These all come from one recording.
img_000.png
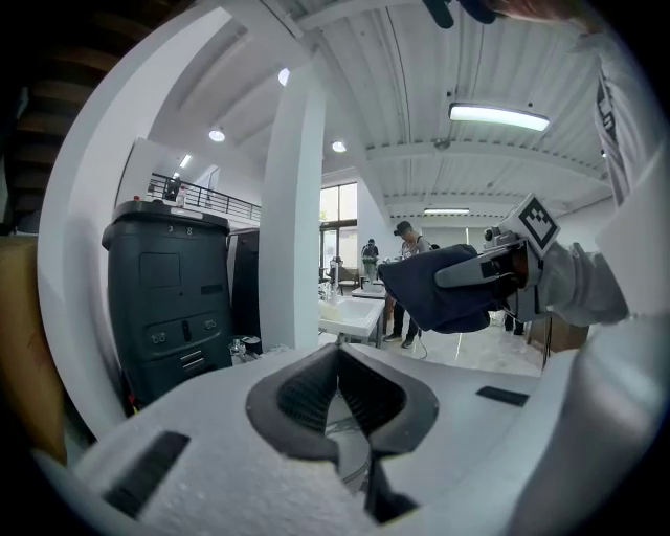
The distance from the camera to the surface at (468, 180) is two hundred forty-one centimetres.
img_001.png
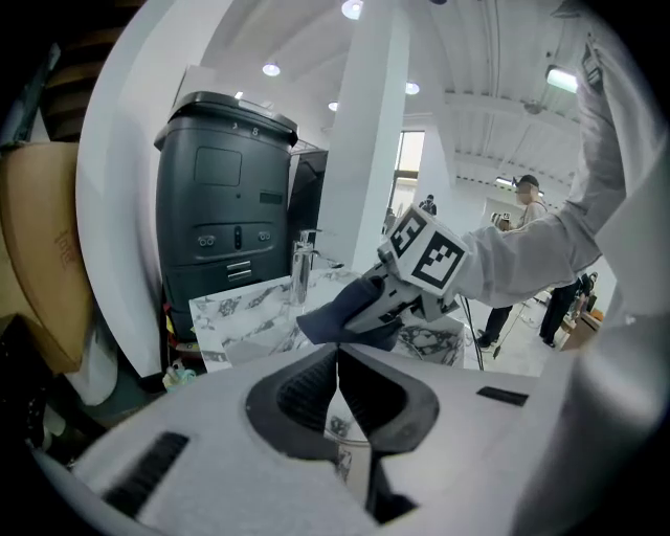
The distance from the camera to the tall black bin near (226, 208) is forty-seven centimetres.
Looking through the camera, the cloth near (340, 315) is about twenty-two centimetres away.
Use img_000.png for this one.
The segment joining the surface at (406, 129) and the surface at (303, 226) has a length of two hundred thirteen centimetres.
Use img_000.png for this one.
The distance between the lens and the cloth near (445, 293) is eighteen centimetres.
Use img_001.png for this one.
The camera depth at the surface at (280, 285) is thirty-six centimetres.
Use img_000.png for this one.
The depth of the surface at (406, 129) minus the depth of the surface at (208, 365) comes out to one hundred four centimetres.
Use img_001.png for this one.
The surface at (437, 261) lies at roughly fifteen centimetres from the camera.
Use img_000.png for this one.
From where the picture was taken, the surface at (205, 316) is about fifty-six centimetres away.
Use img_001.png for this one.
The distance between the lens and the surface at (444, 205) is three hundred ninety-seven centimetres.
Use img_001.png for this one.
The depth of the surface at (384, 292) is twenty-one centimetres.
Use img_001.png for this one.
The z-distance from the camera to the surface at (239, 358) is twenty-four centimetres.
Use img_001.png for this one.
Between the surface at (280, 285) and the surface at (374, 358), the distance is thirty-two centimetres.
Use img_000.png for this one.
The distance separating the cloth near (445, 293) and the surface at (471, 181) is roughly three hundred ninety-one centimetres.
